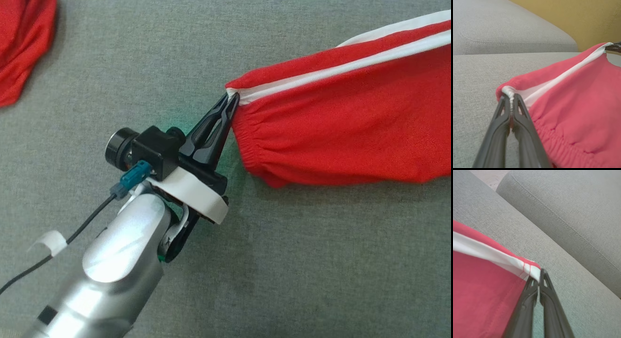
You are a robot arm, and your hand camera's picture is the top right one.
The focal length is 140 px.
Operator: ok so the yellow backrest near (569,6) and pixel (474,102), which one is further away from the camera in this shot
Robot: the yellow backrest near (569,6)
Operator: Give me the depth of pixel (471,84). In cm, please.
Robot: about 18.0 cm
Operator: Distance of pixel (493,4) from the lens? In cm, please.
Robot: about 75.0 cm
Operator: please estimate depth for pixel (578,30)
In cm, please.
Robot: about 75.0 cm
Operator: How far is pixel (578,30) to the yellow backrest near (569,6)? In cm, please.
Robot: about 15.7 cm
